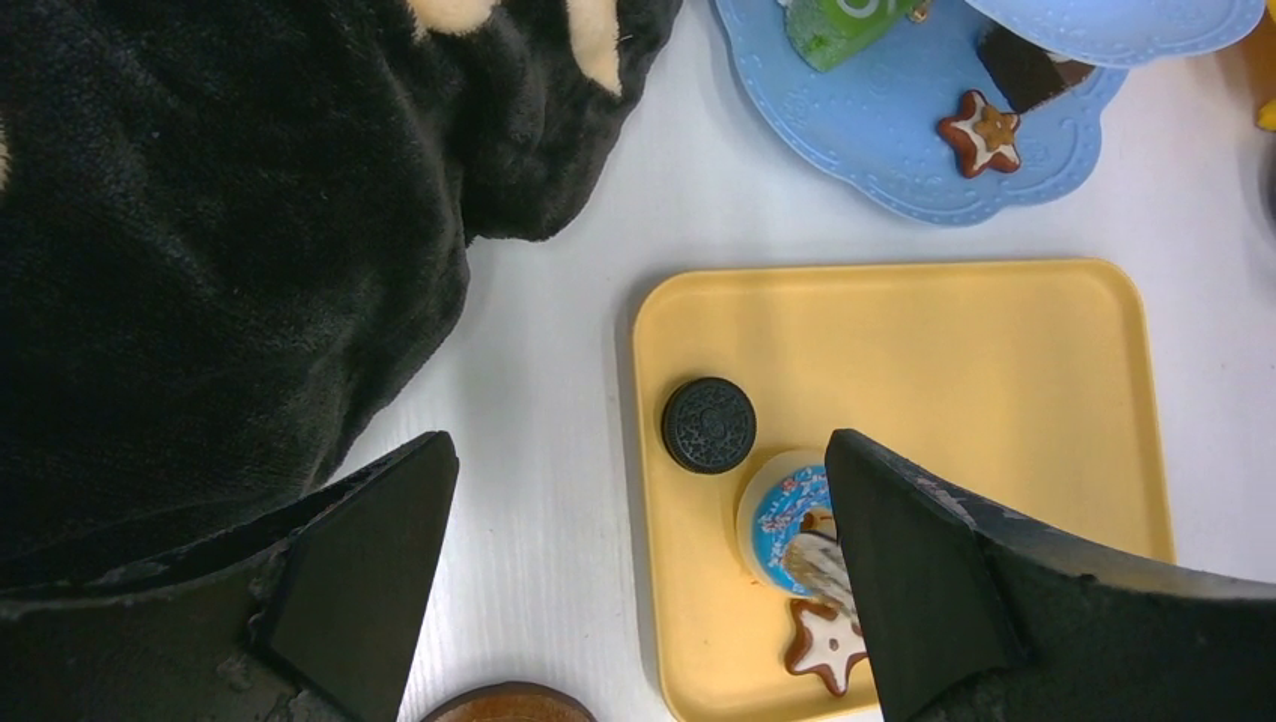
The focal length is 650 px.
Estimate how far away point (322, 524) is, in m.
0.090
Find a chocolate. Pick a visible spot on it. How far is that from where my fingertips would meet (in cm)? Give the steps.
Where the fingertips would meet: at (639, 444), depth ≈ 14.9 cm
Chocolate: at (1034, 74), depth ≈ 35.6 cm
Forward = object depth - fingertip depth = 35.6 - 14.9 = 20.7 cm
Right of the fingertips ≈ 21.5 cm
Down from the fingertips ≈ -17.8 cm
Distance = sqrt(forward^2 + right^2 + down^2) = sqrt(20.7^2 + 21.5^2 + (-17.8)^2) = 34.8 cm
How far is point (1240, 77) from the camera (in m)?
0.426
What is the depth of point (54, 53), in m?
0.108
